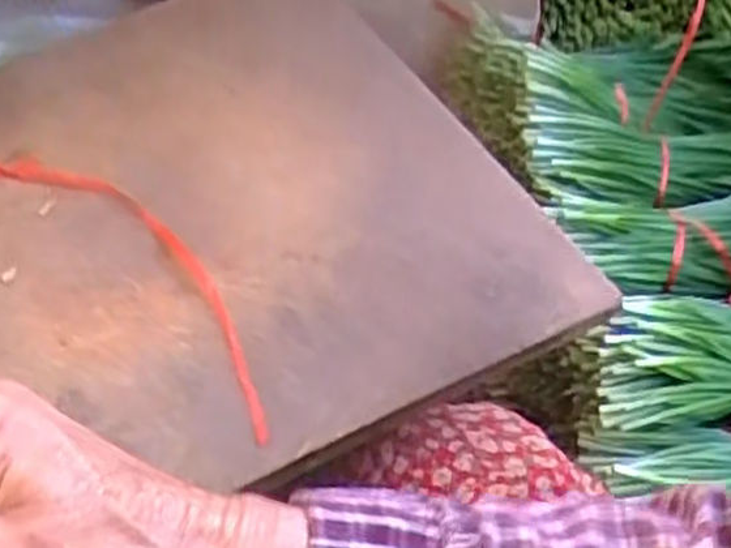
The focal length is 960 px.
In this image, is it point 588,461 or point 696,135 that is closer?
point 588,461

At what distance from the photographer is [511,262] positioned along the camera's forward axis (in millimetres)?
553

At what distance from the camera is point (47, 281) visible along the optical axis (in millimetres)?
589

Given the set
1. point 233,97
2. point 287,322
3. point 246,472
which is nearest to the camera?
point 246,472

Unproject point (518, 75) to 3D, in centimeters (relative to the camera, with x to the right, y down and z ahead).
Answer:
(15.8, -20.5, 99.3)

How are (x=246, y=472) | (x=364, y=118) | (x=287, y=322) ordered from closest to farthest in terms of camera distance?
(x=246, y=472), (x=287, y=322), (x=364, y=118)

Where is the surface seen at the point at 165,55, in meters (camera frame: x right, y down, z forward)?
(-0.165, -0.180, 0.787)

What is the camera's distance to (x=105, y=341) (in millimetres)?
552

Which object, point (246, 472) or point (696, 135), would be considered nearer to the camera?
point (246, 472)

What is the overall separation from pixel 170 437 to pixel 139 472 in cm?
23.8

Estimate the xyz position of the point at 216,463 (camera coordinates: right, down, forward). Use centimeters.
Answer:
(-7.6, 9.6, 48.7)

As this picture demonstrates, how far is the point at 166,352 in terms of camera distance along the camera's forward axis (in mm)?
546

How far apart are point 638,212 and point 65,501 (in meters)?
0.673

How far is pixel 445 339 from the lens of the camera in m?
0.518

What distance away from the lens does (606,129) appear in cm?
92.0

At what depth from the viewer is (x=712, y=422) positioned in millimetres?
717

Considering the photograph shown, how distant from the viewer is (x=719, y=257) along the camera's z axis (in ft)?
2.660

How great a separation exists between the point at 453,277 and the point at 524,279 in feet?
0.130

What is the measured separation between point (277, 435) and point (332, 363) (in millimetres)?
52

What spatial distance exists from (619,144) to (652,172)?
0.042 meters

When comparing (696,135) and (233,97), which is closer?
(233,97)

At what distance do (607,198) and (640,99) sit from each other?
0.205m

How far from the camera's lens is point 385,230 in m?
0.581
